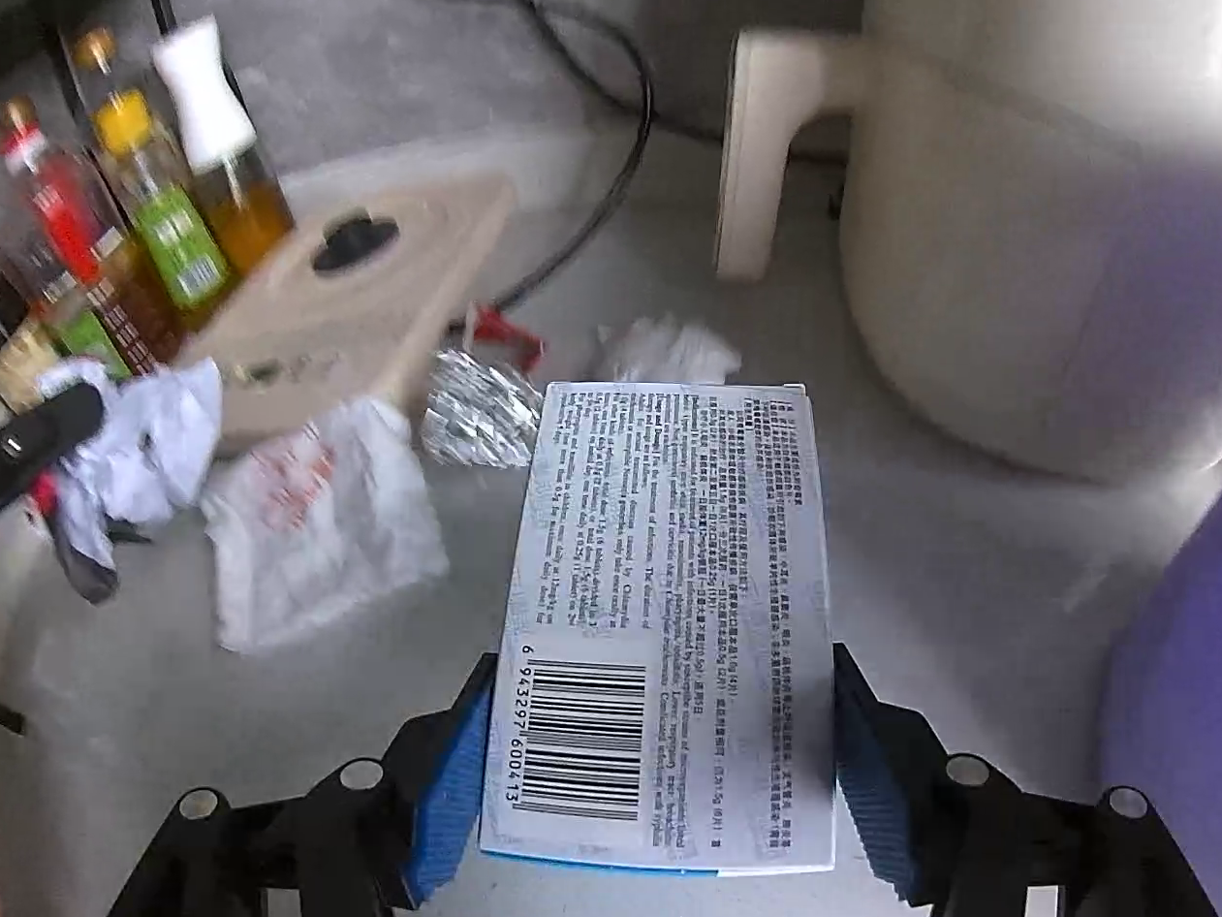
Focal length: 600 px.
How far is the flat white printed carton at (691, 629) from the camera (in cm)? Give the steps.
Actual size ≈ 6.3 cm
Endpoints: (503, 626), (829, 632)
Size in pixels = √((829 - 503)² + (632 - 626)²) = 326 px
Distance from the camera = focal length · actual size / size in pixels = 600 · 6.3 / 326 = 11.6 cm
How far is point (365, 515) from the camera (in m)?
0.197
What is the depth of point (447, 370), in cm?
21.1
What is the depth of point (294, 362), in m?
0.231
